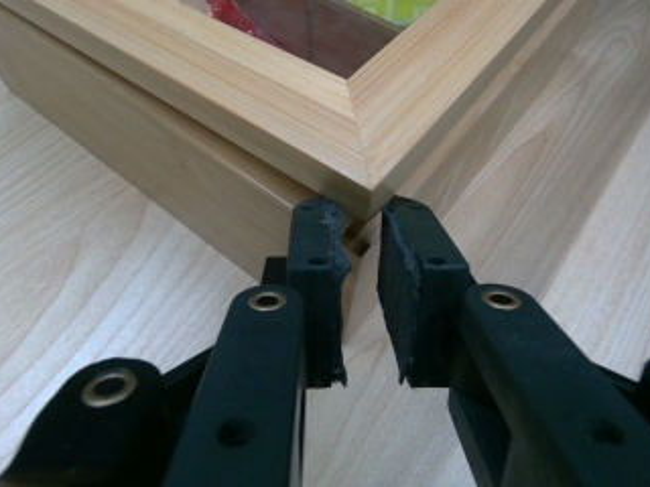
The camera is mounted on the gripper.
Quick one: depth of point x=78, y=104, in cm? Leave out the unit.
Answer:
17.8
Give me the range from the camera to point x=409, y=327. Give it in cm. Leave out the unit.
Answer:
8.3
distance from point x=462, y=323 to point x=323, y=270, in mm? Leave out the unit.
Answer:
26
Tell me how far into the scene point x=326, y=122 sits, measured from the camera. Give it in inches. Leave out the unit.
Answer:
3.9
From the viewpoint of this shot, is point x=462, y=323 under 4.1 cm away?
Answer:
no
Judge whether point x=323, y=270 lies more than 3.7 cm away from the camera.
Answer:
yes
